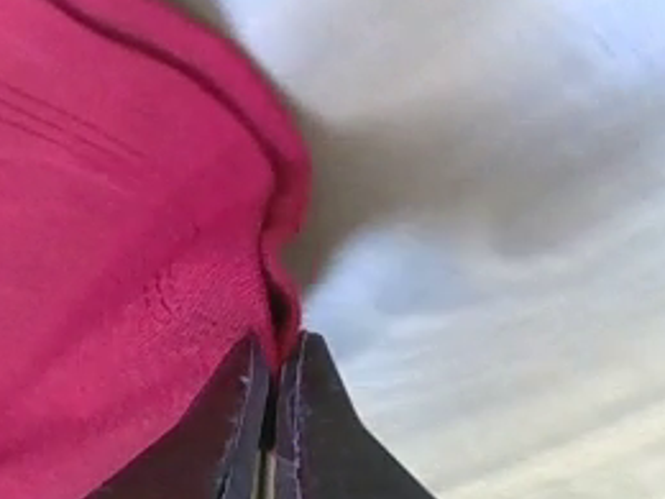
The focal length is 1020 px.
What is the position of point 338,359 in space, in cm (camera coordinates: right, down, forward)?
(0.1, 2.0, 18.5)

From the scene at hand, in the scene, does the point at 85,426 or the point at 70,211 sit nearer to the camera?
the point at 70,211

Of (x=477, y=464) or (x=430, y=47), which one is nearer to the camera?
(x=430, y=47)

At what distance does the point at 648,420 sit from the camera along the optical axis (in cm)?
18.5

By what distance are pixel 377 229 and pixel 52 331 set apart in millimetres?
66

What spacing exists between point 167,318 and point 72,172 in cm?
3.2

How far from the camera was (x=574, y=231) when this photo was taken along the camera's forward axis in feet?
0.556

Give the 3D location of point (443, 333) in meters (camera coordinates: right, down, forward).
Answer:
(0.020, 0.015, 0.180)

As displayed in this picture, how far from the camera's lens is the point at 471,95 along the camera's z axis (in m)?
0.161

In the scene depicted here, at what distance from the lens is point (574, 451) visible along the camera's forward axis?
189 mm

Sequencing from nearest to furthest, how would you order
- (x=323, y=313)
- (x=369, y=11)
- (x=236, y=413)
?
1. (x=236, y=413)
2. (x=369, y=11)
3. (x=323, y=313)

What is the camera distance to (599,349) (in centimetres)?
17.9

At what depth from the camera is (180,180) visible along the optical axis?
171mm

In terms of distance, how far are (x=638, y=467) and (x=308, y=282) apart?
71 millimetres

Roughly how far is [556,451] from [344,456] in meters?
0.103

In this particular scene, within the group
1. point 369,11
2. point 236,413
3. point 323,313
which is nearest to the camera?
point 236,413

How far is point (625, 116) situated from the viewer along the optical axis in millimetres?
160

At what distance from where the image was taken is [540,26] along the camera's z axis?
155 millimetres

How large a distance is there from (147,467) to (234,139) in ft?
0.267

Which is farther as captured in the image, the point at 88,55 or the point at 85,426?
the point at 85,426

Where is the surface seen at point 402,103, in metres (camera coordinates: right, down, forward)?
(0.011, -0.023, 0.163)

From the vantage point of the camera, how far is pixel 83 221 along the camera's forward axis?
17.7 centimetres

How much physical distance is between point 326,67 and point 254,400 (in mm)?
65
